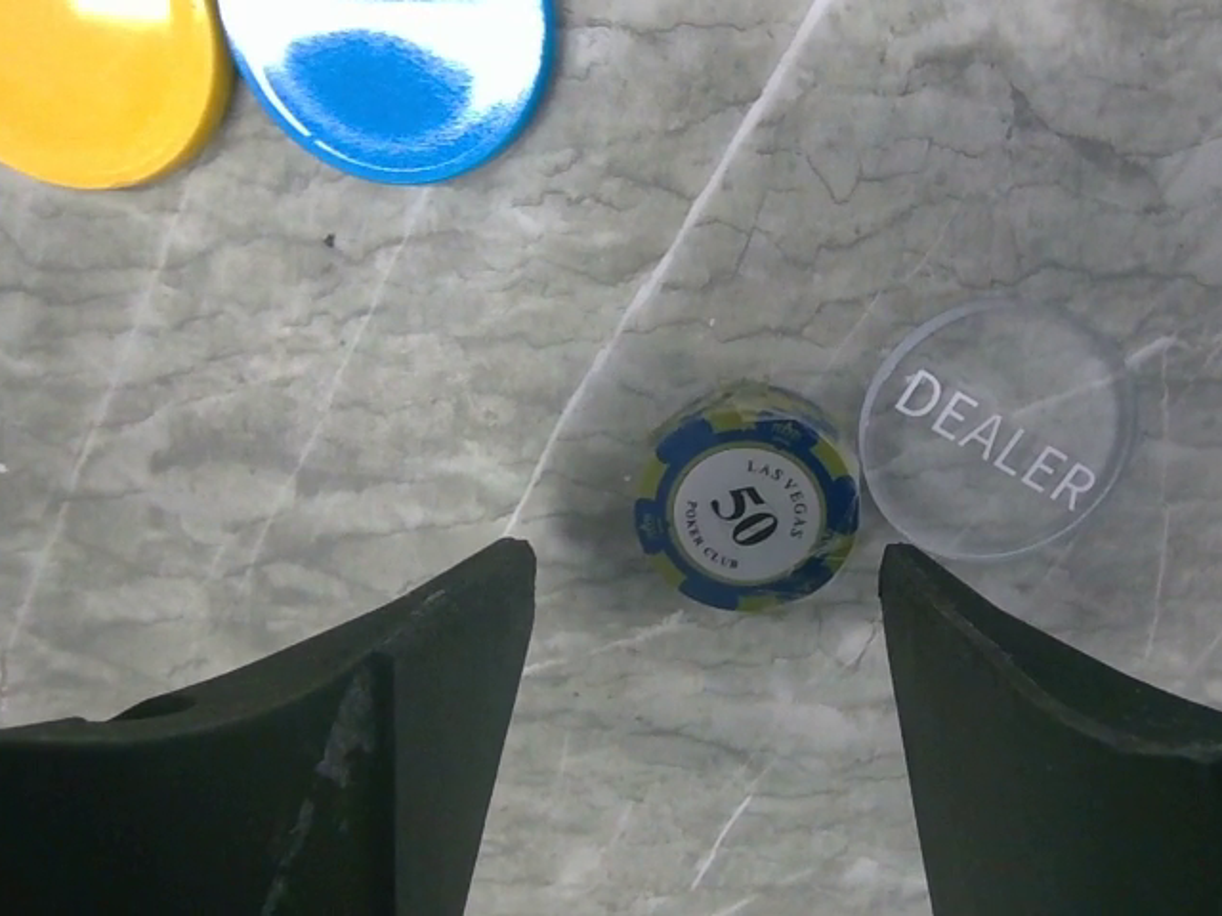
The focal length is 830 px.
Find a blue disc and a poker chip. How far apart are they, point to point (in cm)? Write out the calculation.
Blue disc: pixel (396, 81), depth ≈ 12.8 cm
Poker chip: pixel (751, 485), depth ≈ 14.5 cm
Offset across the image ≈ 8.5 cm
Depth offset = 14.5 − 12.8 = 1.7 cm
Total distance = √(offset across the image² + depth offset²) = √(8.5² + 1.7²) = 8.7 cm
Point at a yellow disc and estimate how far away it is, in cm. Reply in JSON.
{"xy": [81, 84], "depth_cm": 12.8}
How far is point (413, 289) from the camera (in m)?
0.145
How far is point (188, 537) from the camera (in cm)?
16.3
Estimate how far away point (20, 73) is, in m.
0.128
